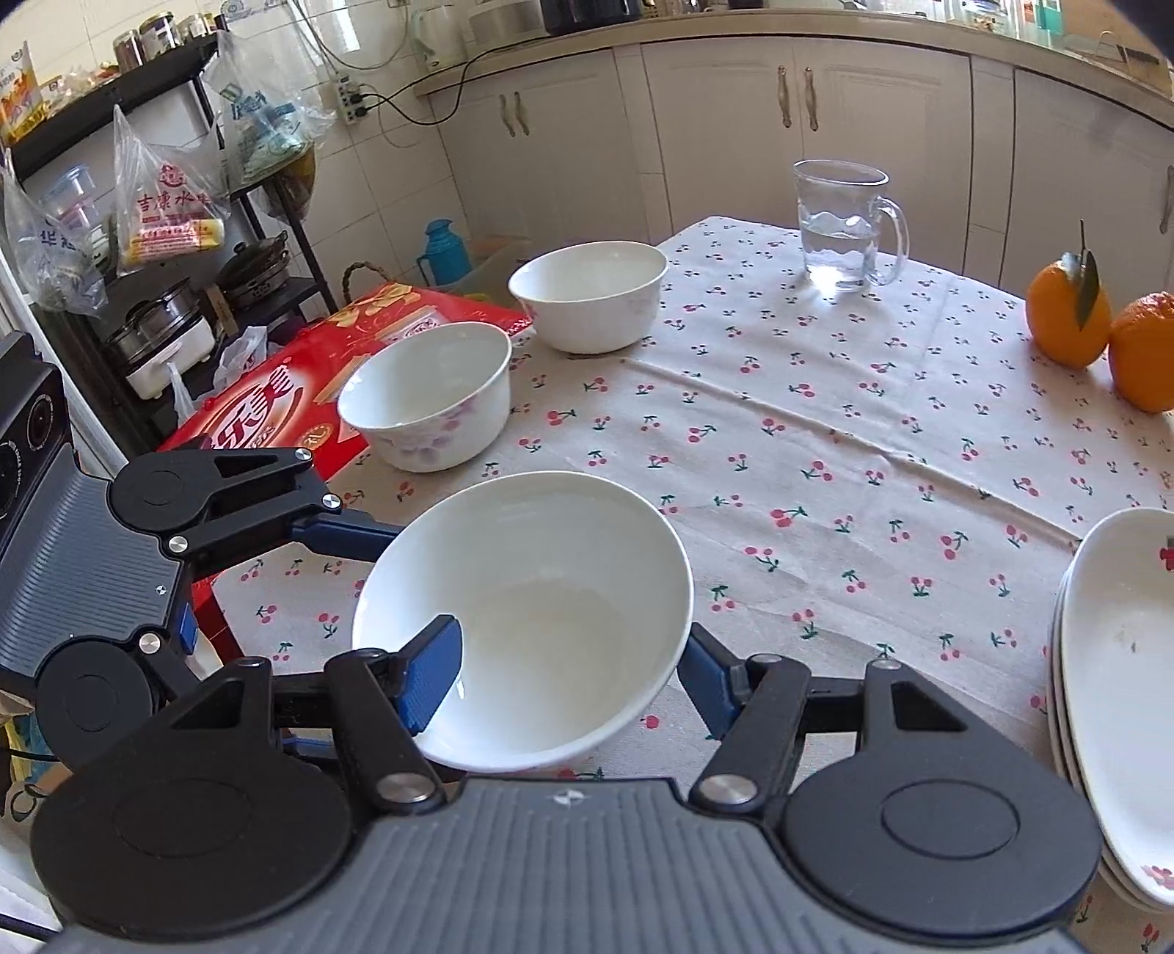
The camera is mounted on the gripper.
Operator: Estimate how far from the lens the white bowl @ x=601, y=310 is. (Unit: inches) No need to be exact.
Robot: I'd estimate 13 in.
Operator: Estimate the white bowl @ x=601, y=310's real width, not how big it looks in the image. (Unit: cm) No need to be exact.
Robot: 9 cm or so.
